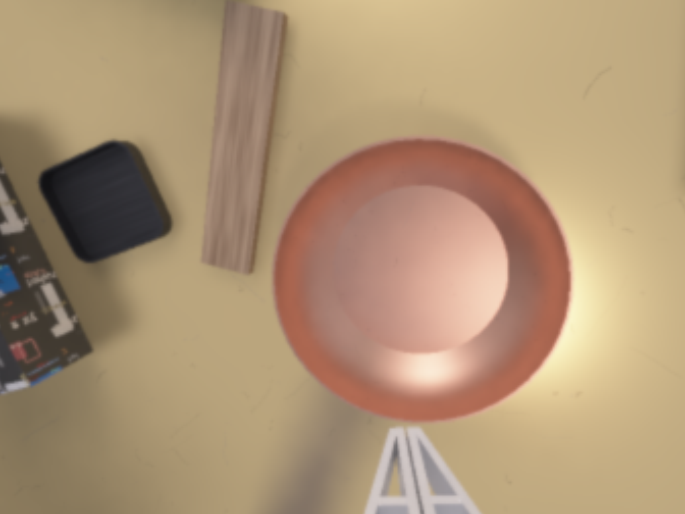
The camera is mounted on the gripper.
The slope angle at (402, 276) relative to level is 0 degrees.
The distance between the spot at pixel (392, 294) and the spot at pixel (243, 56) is 152 millimeters.
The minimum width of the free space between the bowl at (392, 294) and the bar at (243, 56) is 33 millimeters.
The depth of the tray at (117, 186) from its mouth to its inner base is 8 millimeters.
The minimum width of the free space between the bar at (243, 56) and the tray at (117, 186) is 25 millimeters.
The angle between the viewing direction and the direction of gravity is 18 degrees.
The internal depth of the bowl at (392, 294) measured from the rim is 37 millimeters.
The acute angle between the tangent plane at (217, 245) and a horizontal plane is 0 degrees.
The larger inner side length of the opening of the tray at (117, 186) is 66 millimeters.
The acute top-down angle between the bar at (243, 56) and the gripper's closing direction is 77 degrees.
